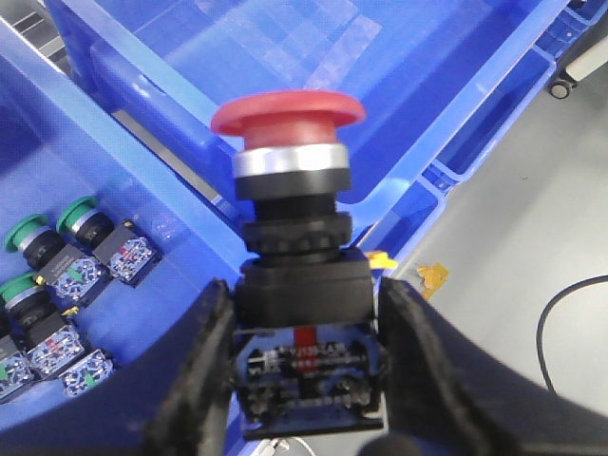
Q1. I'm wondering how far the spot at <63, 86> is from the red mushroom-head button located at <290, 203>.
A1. ~8.8in

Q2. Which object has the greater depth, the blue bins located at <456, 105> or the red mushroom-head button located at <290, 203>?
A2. the blue bins

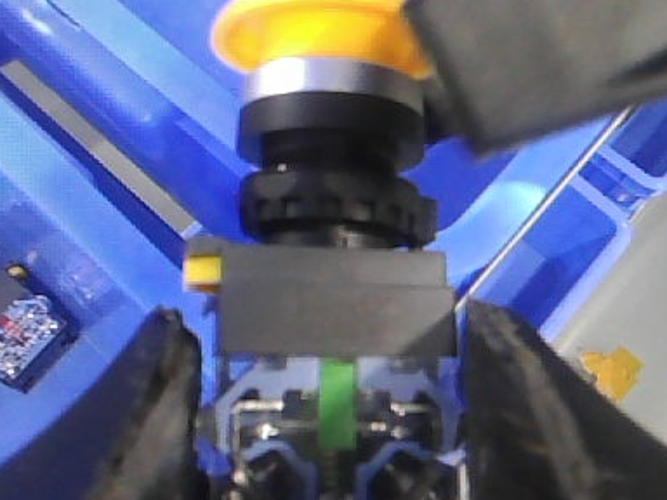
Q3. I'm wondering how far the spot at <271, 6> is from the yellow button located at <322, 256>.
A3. ~1.5in

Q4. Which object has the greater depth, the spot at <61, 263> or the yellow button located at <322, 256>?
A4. the spot at <61, 263>

